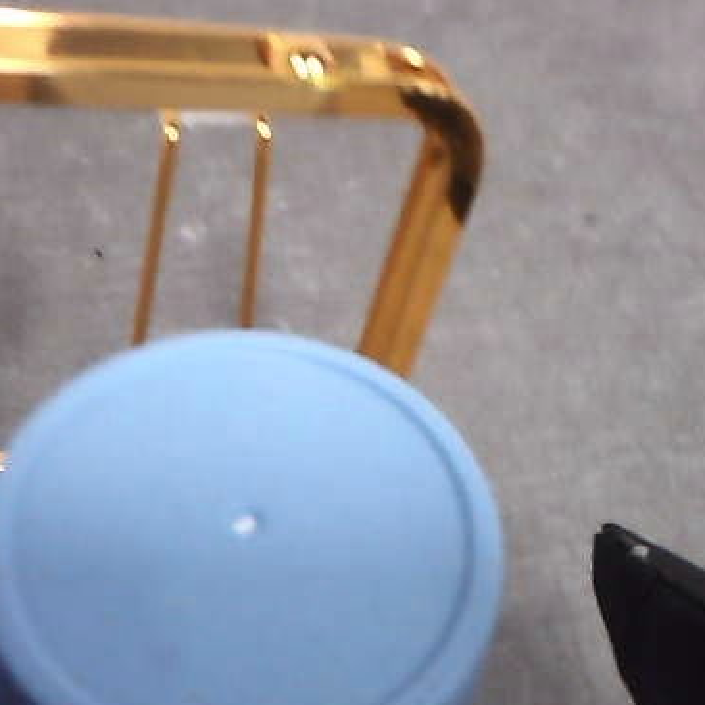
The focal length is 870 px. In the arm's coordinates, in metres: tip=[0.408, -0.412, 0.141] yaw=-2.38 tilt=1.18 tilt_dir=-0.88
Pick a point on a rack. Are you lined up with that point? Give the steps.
Rack: pixel (60, 64)
Where the gripper would land if lowered straight down: (301, 557)
Gap right in the image ≈ -0.041 m
Gap up in the image ≈ 0.031 m
Image right, in the arm's axes = (cos(yaw), sin(yaw)) = (cos(-2.38), sin(-2.38)) = (-0.724, -0.690)
Image up, in the arm's axes = (-sin(yaw), cos(yaw)) = (0.690, -0.724)
Move = gap right * image right + gap up * image up = -0.041 * (-0.724, -0.690) + 0.031 * (0.690, -0.724) = (0.051, 0.006) m
Target = tip + move = (0.408, -0.412) + (0.051, 0.006) = (0.459, -0.406) m
Length of the move = sqrt(0.051^2 + 0.006^2) = 0.051 m
Lined up (within 0.02 m)? 0.051 >= 0.02, so no
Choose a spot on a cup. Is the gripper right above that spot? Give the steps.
Cup: pixel (241, 534)
Where the gripper would land if lowered straight down: (301, 557)
Gap right in the image ≈ -0.012 m
Gap up in the image ≈ -0.018 m (measured in the arm's xy plane; from this camera angle, the point appears above the landing spot)
Image right, in the arm's axes = (cos(yaw), sin(yaw)) = (cos(-2.38), sin(-2.38)) = (-0.724, -0.690)
Image up, in the arm's axes = (-sin(yaw), cos(yaw)) = (0.690, -0.724)
Move = gap right * image right + gap up * image up = -0.012 * (-0.724, -0.690) + (-0.018) * (0.690, -0.724) = (-0.004, 0.021) m
Target = tip + move = (0.408, -0.412) + (-0.004, 0.021) = (0.404, -0.391) m
Length of the move = sqrt((-0.004)^2 + 0.021^2) = 0.021 m
Lined up (within 0.02 m)? 0.021 >= 0.02, so no
